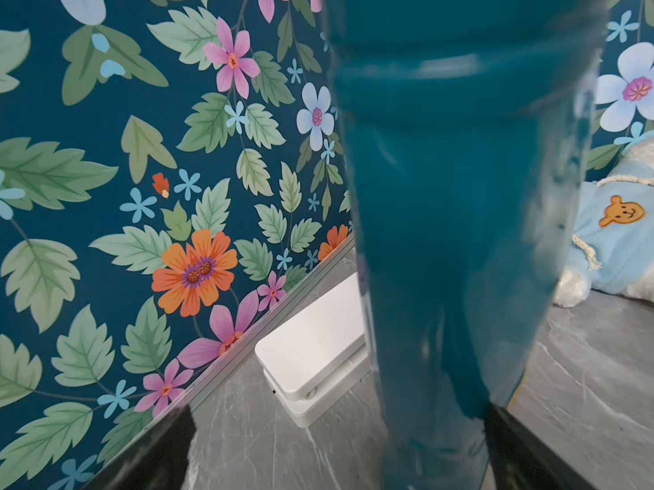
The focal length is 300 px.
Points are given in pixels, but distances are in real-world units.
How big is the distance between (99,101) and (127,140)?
0.103 ft

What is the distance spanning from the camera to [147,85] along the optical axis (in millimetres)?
280

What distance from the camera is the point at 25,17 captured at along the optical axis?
21.7 cm

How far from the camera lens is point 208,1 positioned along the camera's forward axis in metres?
0.305

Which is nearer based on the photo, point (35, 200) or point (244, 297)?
point (35, 200)

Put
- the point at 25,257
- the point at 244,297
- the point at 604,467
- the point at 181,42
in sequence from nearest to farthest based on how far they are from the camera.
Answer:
1. the point at 604,467
2. the point at 25,257
3. the point at 181,42
4. the point at 244,297

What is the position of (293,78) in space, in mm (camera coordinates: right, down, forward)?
(-43, -206, 405)

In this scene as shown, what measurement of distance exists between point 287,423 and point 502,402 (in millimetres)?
227

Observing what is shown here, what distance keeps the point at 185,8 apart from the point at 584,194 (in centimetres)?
44.6

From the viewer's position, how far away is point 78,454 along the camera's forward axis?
287 mm

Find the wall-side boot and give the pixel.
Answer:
(449,215)

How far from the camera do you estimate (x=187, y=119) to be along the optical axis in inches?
12.21

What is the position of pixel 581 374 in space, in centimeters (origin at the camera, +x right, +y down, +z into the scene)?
(23.4, 11.1, 25.7)

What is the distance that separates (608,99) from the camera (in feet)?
1.187

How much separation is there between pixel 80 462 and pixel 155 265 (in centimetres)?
18.4

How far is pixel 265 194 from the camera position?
40.1cm

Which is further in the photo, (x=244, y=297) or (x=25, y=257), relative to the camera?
(x=244, y=297)

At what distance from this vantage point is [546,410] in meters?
0.240
